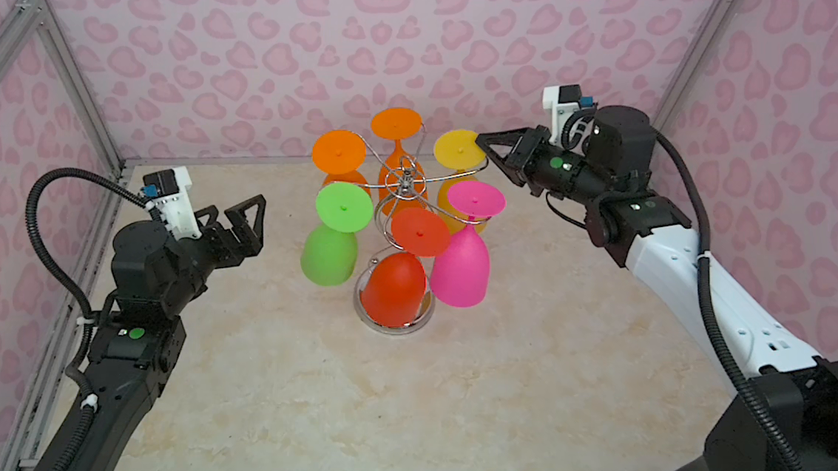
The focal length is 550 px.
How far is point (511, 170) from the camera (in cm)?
70.6
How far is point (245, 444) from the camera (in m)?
0.848
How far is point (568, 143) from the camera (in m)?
0.695
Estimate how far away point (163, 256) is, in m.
0.583
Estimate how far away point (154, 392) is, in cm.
56.1
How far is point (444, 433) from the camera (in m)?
0.857
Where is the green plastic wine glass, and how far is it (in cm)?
(343, 209), 71.3 cm
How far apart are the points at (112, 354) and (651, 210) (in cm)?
58.6
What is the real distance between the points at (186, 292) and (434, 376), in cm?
46.4
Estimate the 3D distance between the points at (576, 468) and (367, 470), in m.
0.313
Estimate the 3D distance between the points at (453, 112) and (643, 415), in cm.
65.9
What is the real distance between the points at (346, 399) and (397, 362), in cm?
10.7
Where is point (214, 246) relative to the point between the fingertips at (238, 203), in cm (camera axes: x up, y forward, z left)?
-5.4, -8.7, 1.2
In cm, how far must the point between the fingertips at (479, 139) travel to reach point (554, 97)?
11.2
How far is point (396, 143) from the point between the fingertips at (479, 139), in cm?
13.0
